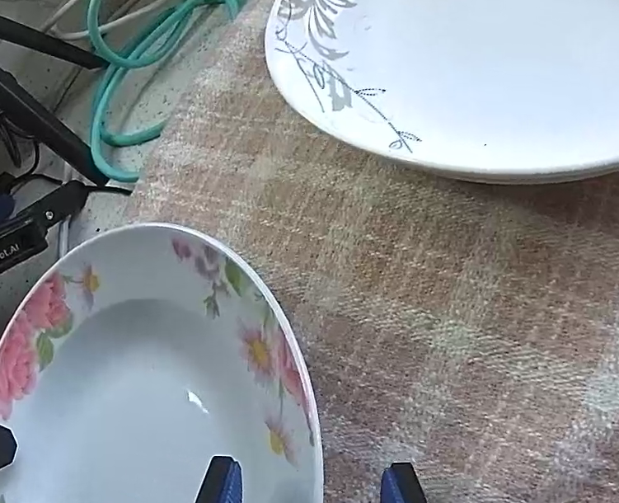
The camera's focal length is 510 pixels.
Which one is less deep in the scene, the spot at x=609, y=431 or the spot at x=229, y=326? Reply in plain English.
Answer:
The spot at x=609, y=431 is nearer.
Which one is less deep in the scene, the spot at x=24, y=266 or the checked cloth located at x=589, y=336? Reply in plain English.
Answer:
The checked cloth located at x=589, y=336 is nearer.
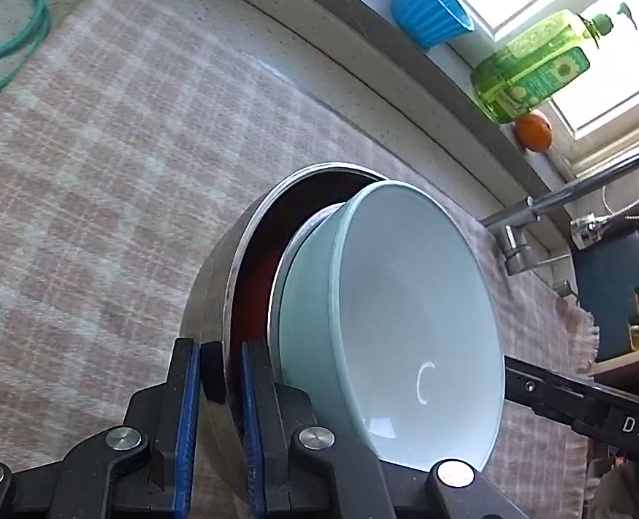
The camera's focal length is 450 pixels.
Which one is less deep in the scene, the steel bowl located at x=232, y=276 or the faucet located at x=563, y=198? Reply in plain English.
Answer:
The steel bowl is nearer.
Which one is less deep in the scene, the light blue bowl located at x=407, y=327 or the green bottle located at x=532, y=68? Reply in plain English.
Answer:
The light blue bowl is nearer.
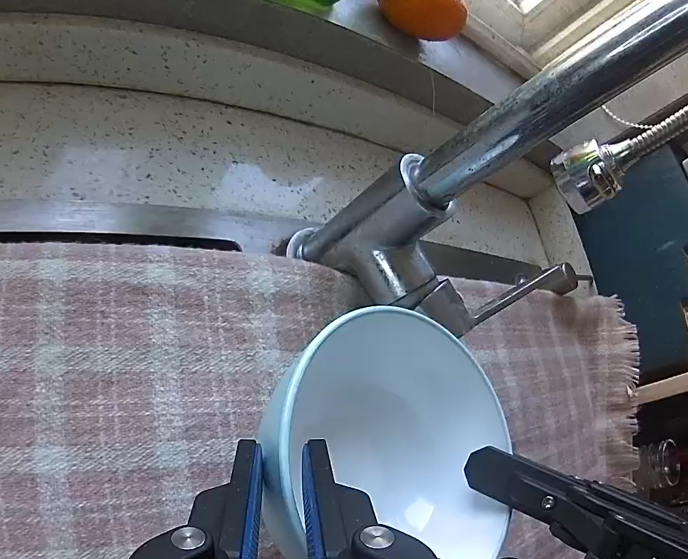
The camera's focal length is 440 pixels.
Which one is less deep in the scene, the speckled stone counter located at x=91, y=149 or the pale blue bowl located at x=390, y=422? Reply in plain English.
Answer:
The pale blue bowl is nearer.
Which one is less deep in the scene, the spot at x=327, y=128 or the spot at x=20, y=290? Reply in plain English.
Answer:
The spot at x=20, y=290 is nearer.
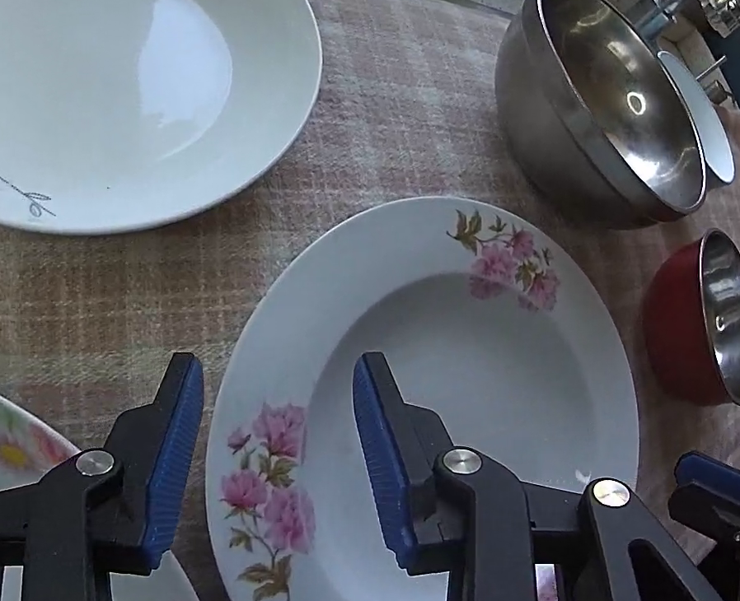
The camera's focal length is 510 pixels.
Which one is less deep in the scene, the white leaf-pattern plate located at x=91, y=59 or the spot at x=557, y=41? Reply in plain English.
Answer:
The white leaf-pattern plate located at x=91, y=59 is nearer.
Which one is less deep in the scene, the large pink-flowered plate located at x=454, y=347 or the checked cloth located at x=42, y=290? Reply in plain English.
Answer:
The checked cloth is nearer.
